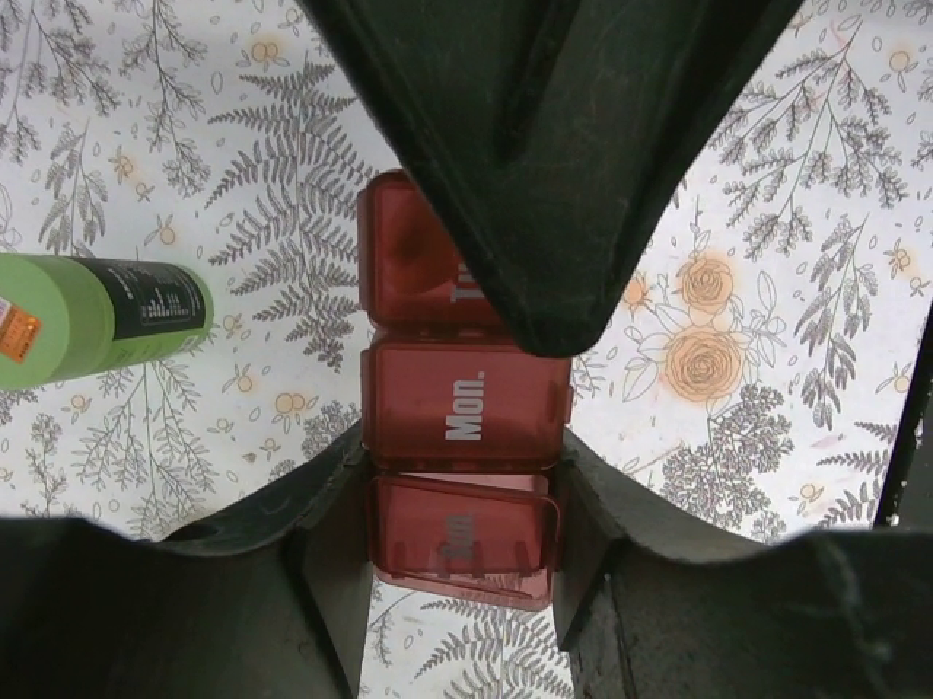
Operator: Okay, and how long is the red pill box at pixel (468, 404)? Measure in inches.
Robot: around 1.6 inches
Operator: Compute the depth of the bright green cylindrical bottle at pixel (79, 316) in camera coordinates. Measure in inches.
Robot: around 8.1 inches
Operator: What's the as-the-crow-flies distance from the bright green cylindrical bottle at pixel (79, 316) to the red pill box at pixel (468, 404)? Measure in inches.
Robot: around 6.8 inches
